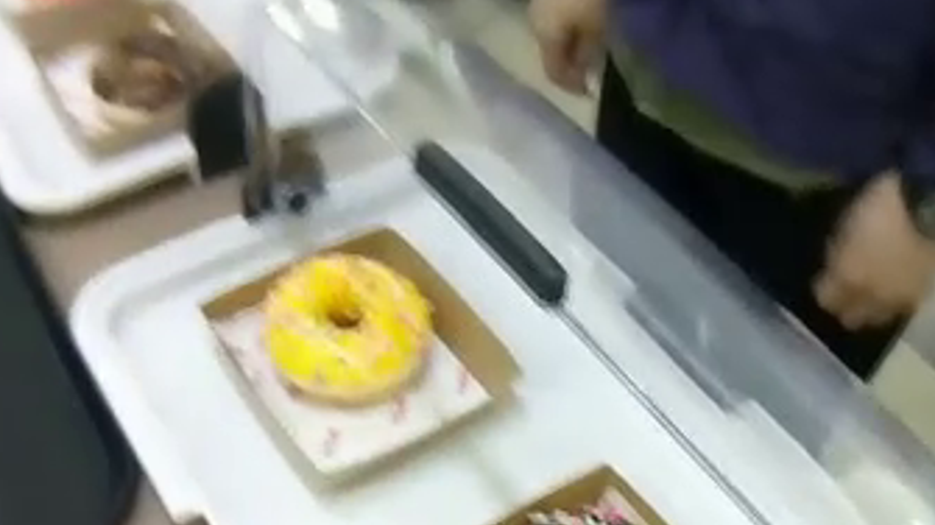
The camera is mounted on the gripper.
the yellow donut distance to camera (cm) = 58
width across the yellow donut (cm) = 9
